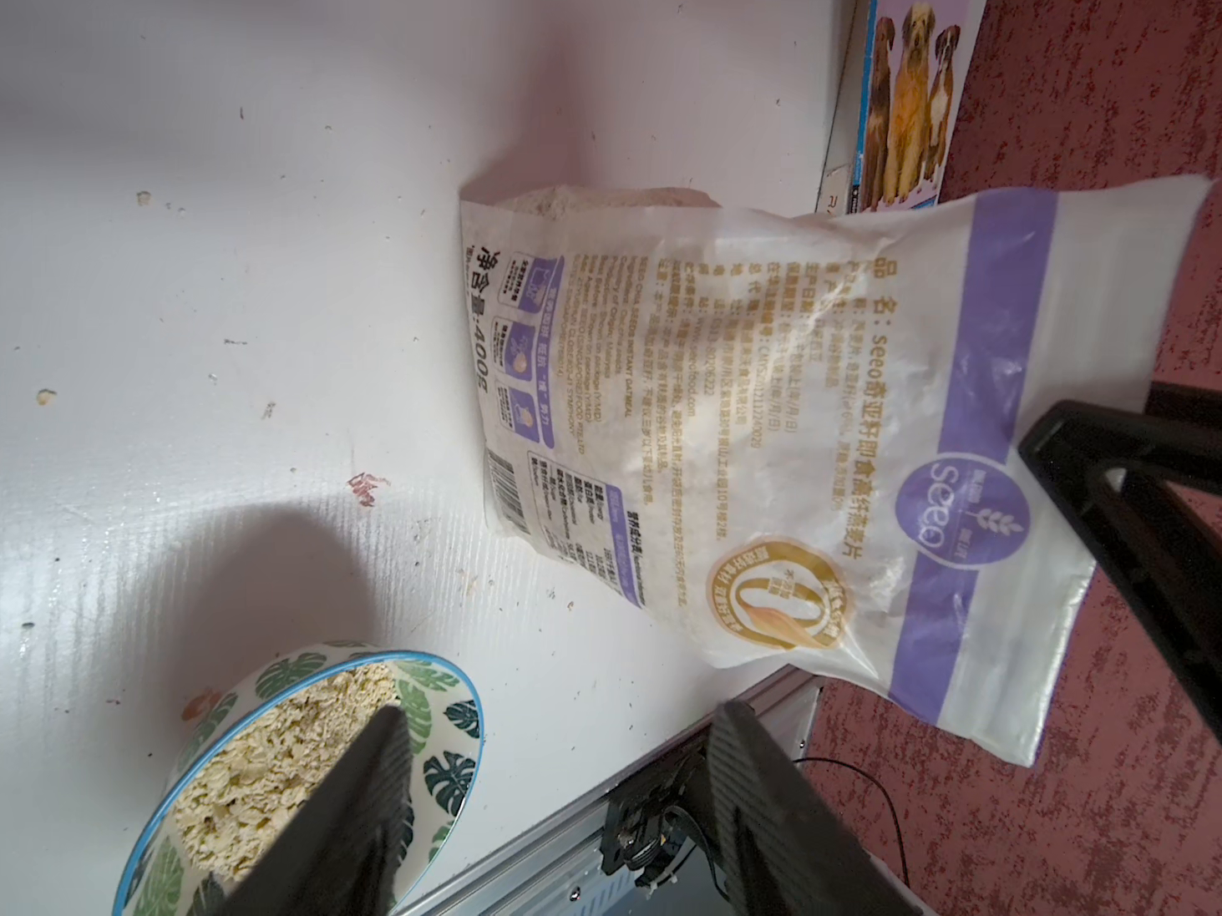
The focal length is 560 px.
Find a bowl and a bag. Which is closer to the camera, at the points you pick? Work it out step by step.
Bowl: at (163, 886), depth ≈ 17.6 cm
Bag: at (764, 392), depth ≈ 15.4 cm
Comparison: 15.4 < 17.6
Answer: bag
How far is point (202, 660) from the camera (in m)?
0.205
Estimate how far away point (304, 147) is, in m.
0.187
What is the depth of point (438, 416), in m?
0.246
